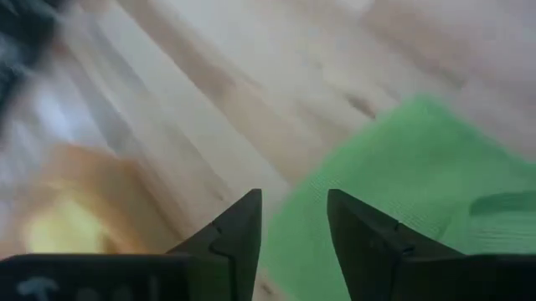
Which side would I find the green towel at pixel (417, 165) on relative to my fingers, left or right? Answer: right
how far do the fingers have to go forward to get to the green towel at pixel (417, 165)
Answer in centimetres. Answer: 6.3
